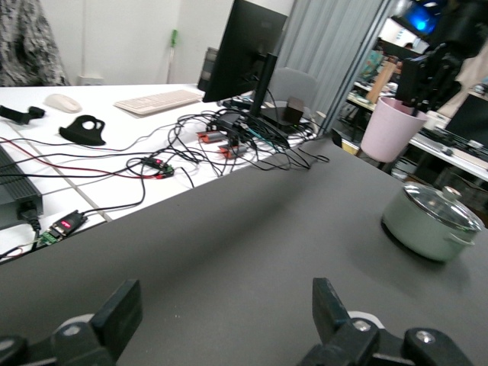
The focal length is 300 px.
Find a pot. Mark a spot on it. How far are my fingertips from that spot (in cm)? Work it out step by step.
Where the fingertips would meet: at (227, 297), depth: about 16.4 cm
Pot: at (428, 217), depth: about 80.9 cm
Forward = object depth - fingertip depth = 80.9 - 16.4 = 64.5 cm
Right of the fingertips: about 51.1 cm
Down from the fingertips: about 2.5 cm
Total distance = sqrt(forward^2 + right^2 + down^2) = sqrt(64.5^2 + 51.1^2 + 2.5^2) = 82.3 cm
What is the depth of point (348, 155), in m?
1.419
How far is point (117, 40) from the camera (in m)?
2.185
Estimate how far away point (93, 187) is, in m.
0.684
